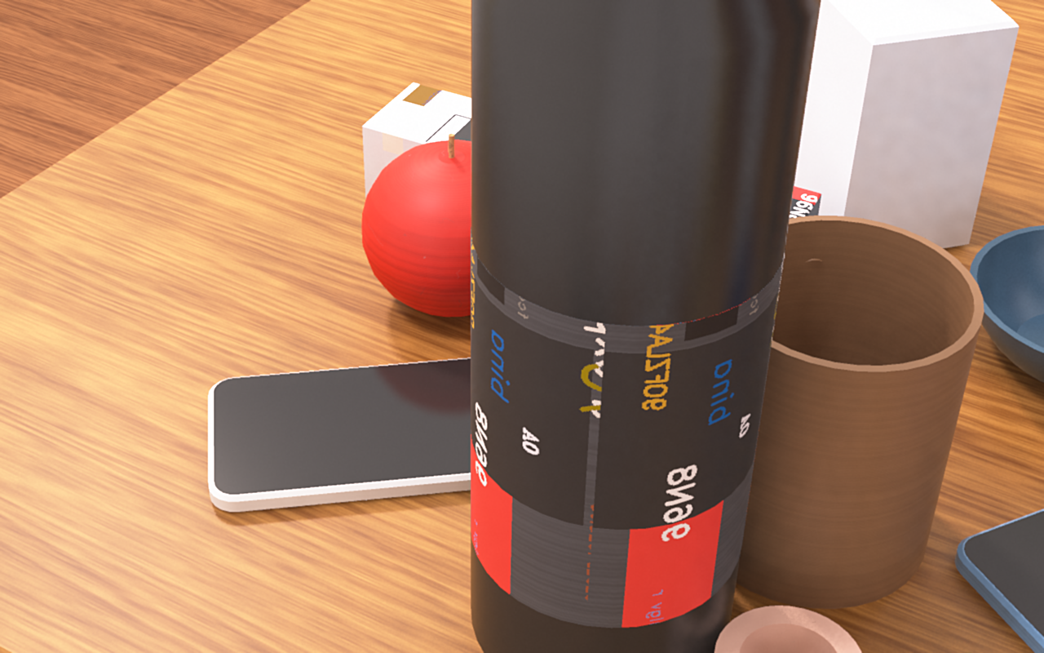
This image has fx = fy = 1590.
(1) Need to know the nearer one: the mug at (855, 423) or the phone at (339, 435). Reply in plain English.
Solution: For the mug at (855, 423) versus the phone at (339, 435), closer to the camera is the mug.
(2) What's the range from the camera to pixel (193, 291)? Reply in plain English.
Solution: In camera coordinates, pixel (193, 291) has a depth of 0.681 meters.
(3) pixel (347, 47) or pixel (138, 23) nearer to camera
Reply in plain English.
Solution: From the camera's viewpoint, the closer of pixel (347, 47) and pixel (138, 23) is pixel (347, 47).
